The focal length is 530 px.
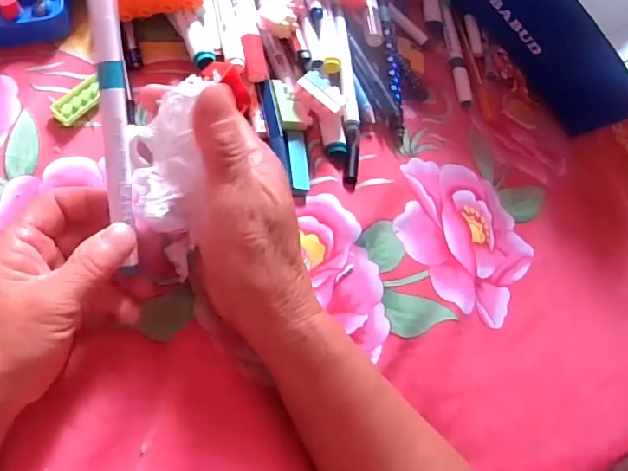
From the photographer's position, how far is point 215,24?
1.108 ft

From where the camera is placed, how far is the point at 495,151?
0.401m

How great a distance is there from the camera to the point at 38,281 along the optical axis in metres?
0.204

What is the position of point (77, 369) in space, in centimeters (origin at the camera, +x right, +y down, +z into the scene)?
(-12.3, 7.1, 25.3)

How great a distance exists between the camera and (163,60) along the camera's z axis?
33.7 centimetres

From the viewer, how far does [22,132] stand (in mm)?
281

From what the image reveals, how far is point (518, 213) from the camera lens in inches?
15.15

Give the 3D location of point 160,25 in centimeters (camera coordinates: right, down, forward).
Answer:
(-9.9, -15.2, 34.8)

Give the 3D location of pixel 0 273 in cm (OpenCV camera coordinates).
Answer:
(-13.4, 1.5, 20.1)

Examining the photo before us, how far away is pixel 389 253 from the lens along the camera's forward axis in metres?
0.337

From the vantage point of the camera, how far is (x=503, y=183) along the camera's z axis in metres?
0.389

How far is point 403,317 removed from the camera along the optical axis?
1.052 feet
